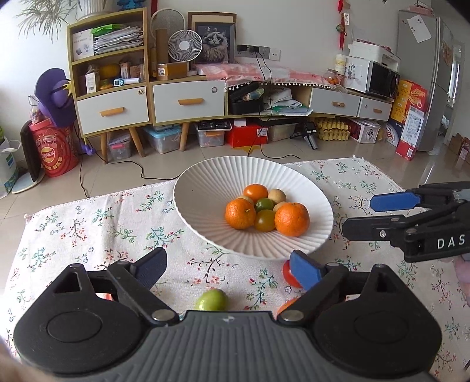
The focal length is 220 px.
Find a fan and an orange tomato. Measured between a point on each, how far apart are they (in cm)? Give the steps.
Fan: pixel (185, 44), depth ≈ 88.6 cm
Orange tomato: pixel (255, 191), depth ≈ 30.0 cm
Gap across the image ≈ 82.2 cm
Depth gap = 88.6 - 30.0 = 58.6 cm
Straight-line distance = √(gap across the image² + depth gap²) = √(82.2² + 58.6²) = 100.9 cm
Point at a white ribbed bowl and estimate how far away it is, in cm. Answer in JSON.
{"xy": [203, 191], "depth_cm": 29.8}
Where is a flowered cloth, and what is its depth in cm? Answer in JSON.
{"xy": [98, 231], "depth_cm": 26.7}
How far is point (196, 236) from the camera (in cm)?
27.8
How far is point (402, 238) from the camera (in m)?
0.10
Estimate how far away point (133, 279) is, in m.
0.08
